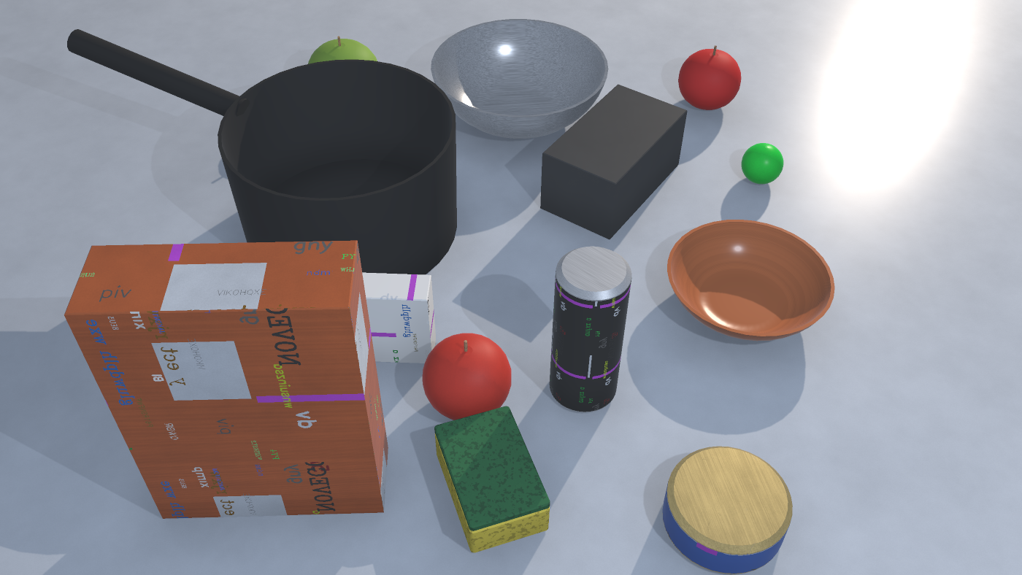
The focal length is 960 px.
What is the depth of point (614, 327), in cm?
67.7
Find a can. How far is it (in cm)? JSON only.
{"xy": [726, 509], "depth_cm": 64.4}
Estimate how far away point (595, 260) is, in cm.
67.0
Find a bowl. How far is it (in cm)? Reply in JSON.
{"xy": [750, 279], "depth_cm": 84.1}
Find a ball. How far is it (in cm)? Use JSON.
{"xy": [762, 163], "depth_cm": 91.1}
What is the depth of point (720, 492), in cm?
65.4
